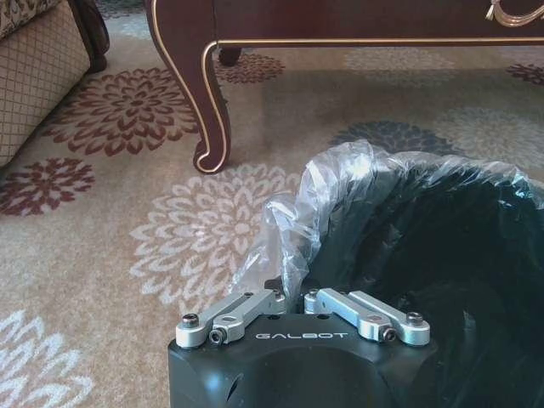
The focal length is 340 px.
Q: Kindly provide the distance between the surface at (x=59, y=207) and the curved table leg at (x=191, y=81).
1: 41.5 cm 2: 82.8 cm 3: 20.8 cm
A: 1
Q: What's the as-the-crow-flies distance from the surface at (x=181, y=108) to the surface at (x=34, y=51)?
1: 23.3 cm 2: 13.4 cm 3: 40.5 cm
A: 3
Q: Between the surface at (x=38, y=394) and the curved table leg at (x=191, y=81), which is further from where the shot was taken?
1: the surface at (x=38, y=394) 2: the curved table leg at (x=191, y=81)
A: 2
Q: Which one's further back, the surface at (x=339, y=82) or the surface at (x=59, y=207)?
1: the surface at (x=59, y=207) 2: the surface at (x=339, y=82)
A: 2
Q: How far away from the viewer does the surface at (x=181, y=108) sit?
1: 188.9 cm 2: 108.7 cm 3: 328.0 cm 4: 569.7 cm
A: 2
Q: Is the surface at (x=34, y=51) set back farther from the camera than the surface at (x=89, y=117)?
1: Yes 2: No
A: 2
